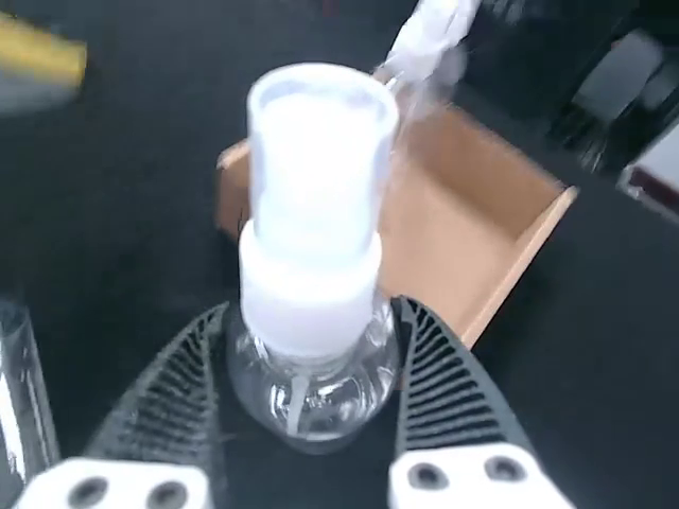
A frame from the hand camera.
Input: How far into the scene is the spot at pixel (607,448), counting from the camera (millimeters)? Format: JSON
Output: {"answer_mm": 256}
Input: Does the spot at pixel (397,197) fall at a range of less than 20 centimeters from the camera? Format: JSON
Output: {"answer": false}
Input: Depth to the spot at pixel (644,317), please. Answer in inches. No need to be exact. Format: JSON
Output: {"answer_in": 12}
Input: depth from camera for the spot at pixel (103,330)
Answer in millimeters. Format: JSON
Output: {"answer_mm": 241}
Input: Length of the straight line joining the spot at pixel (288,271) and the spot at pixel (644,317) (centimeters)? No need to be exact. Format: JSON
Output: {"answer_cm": 31}
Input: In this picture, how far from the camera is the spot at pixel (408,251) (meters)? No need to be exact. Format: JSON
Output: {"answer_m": 0.31}
